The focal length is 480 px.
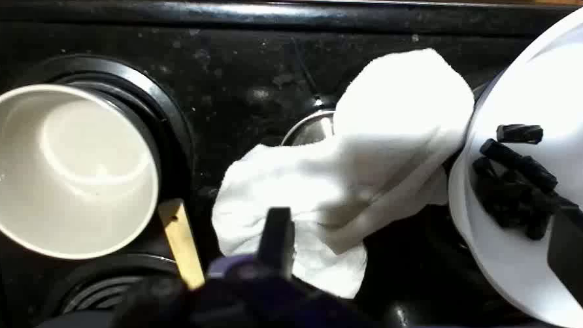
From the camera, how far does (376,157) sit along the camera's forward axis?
0.42 metres

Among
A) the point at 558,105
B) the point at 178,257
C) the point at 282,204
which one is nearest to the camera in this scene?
the point at 282,204

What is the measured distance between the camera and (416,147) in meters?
0.42

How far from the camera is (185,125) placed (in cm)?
50.0

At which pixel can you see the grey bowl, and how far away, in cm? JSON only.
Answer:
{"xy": [65, 173], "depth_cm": 50.7}

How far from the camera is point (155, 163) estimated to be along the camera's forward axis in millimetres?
420

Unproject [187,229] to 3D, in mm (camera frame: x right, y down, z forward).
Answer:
(-108, 69, 513)

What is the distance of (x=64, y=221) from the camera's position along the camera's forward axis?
1.566ft

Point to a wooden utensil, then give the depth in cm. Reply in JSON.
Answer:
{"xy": [182, 242], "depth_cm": 51.7}

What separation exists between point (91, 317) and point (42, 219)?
5.09 inches

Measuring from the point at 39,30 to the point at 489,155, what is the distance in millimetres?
454

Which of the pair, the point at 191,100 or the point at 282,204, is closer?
the point at 282,204

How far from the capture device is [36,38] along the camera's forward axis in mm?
478

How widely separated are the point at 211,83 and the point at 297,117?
0.09m

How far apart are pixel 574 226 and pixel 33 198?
47.3 cm

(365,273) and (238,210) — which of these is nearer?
(238,210)

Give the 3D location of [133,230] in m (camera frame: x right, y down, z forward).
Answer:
(-0.140, 0.060, 0.439)

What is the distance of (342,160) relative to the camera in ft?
1.40

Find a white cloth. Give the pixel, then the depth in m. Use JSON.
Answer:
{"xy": [333, 181], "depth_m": 0.425}

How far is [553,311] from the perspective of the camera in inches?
15.46
